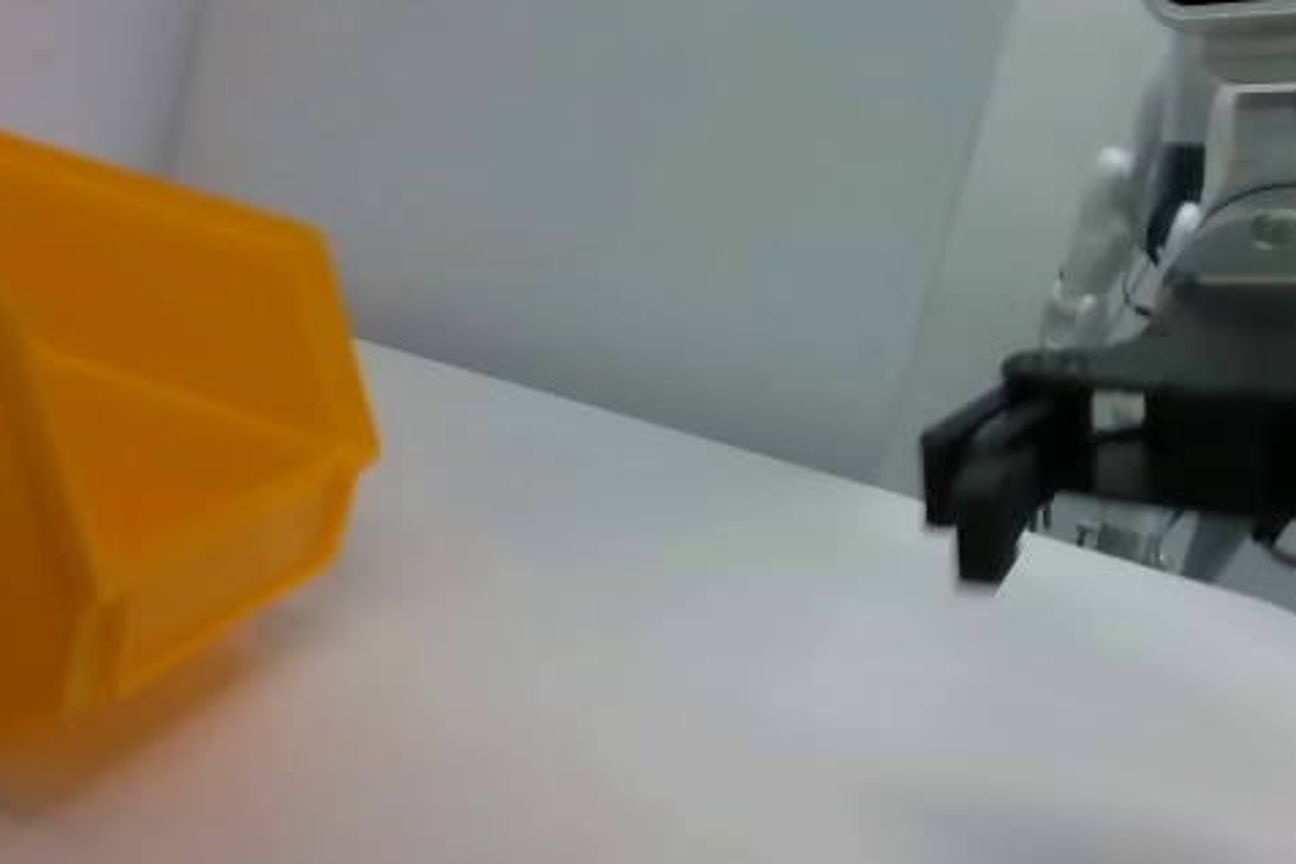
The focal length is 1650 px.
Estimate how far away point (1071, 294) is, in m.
2.432
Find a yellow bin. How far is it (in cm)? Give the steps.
Pixel: (101, 446)
Edge pixels: (129, 172), (129, 743)
Size in the image = 743 - 172 = 571 px
True size: about 16.9 cm
Distance from the camera = focal length * true size / size in the image = 1650 * 16.9 / 571 = 48.8 cm
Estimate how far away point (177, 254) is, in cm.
50.0
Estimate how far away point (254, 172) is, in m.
0.869
